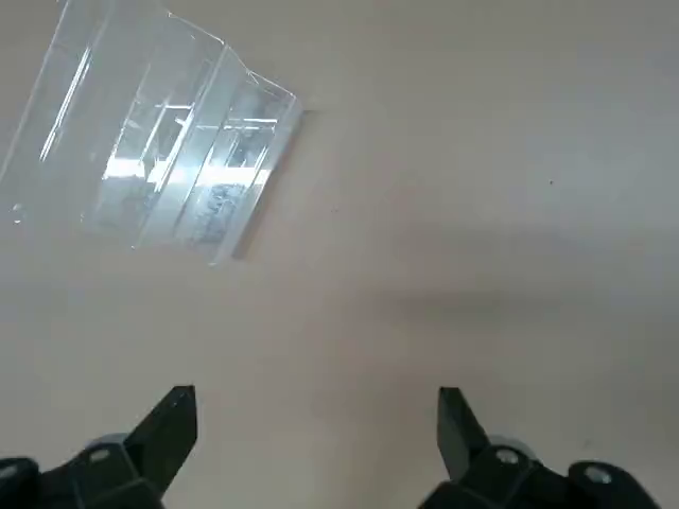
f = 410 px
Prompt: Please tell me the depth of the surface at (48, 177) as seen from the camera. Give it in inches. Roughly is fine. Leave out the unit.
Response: 22

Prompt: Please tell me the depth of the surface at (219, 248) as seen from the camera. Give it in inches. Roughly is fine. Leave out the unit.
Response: 22

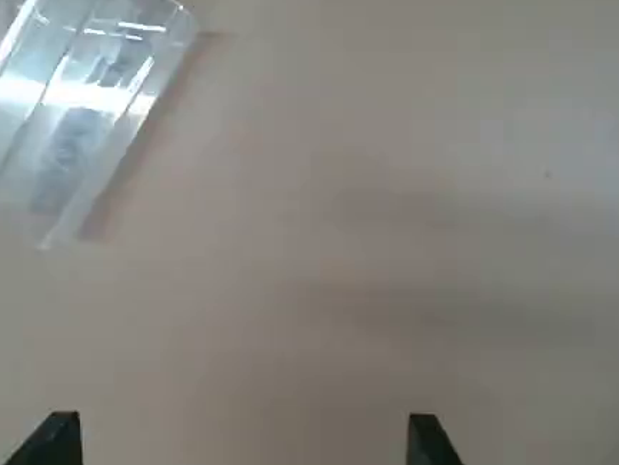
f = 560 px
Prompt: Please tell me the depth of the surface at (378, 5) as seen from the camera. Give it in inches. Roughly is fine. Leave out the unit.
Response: 19

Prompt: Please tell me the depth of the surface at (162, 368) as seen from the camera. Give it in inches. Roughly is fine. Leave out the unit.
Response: 21

